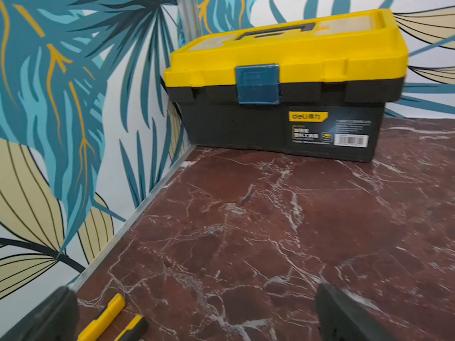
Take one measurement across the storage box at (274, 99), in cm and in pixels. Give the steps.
True span ≈ 33.6 cm
Edges: (181, 113), (403, 80)
Span in pixels = √((403 − 181)² + (113 − 80)²) = 224 px
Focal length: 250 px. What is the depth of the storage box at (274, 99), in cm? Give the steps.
Depth = focal length × true span / span in pixels = 250 × 33.6 / 224 = 37.5 cm
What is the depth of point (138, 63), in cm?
45.9
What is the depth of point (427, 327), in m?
0.211
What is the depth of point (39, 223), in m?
0.329
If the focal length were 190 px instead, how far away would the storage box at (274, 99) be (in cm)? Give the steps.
Depth = focal length × true span / span in pixels = 190 × 33.6 / 224 = 28.5 cm
